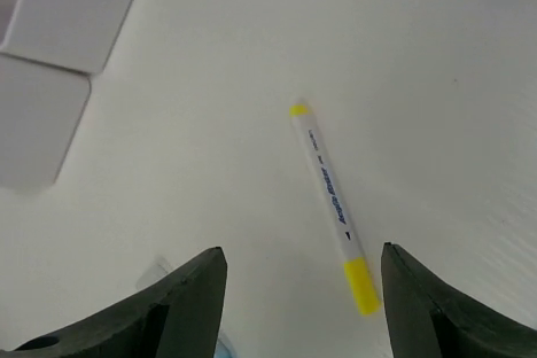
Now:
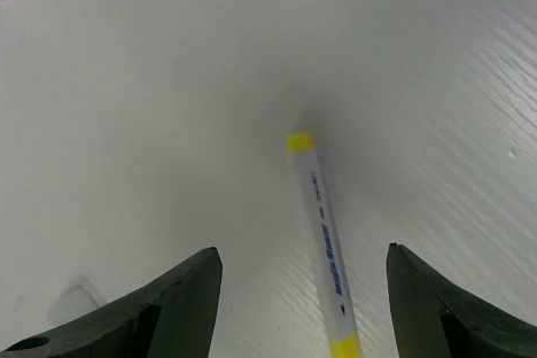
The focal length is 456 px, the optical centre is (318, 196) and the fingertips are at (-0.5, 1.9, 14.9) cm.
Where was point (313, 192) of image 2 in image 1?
[311, 144]
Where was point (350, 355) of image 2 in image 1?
[359, 275]
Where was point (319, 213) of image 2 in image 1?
[318, 160]
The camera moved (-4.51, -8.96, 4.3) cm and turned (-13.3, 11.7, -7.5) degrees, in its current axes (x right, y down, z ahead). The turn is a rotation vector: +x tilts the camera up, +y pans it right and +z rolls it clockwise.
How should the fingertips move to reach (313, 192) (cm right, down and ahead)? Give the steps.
Match in image 1: (311, 144)
Lens distortion: small
With the camera's turn undone = (311, 144) rotated by (13.3, -11.7, 7.5) degrees = (228, 22)
Parallax in y = 22 - 192 = -170 px
Pixels from centre = 22 - 196 = -174 px
Depth = (focal length · move down - pixels from centre · move ahead) / parallax = (456 · (-8.96) - (-174) · 4.3) / (-170) = (-4085.76 - (-748.2)) / (-170) = -3337.56 / (-170) = 19.6 cm
Right of the camera = (x - centre x) · depth / focal length = (313 - 318) · 19.6 / 456 = -0.2 cm
Down from the camera = (y - centre y) · depth / focal length = (192 - 196) · 19.6 / 456 = -0.2 cm
Offset = (right, down, depth) - fingertips = (-0.2, -0.2, 19.6) - (-0.5, 1.9, 14.9) = (0.3, -2.1, 4.7) cm
Between the fingers? no
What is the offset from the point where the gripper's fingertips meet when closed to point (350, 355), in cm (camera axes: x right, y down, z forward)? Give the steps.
Match in image 1: (359, 275)
Lens distortion: small
With the camera's turn undone = (359, 275) rotated by (13.3, -11.7, 7.5) degrees = (262, 167)
Parallax in y = 167 - 355 = -188 px
Pixels from centre = 167 - 196 = -29 px
Depth = (focal length · move down - pixels from centre · move ahead) / parallax = (456 · (-8.96) - (-29) · 4.3) / (-188) = (-4085.76 - (-124.7)) / (-188) = -3961.06 / (-188) = 21.1 cm
Right of the camera = (x - centre x) · depth / focal length = (350 - 318) · 21.1 / 456 = 1.5 cm
Down from the camera = (y - centre y) · depth / focal length = (355 - 196) · 21.1 / 456 = 7.4 cm
Offset = (right, down, depth) - fingertips = (1.5, 7.4, 21.1) - (-0.5, 1.9, 14.9) = (2.0, 5.5, 6.2) cm
Between the fingers? no
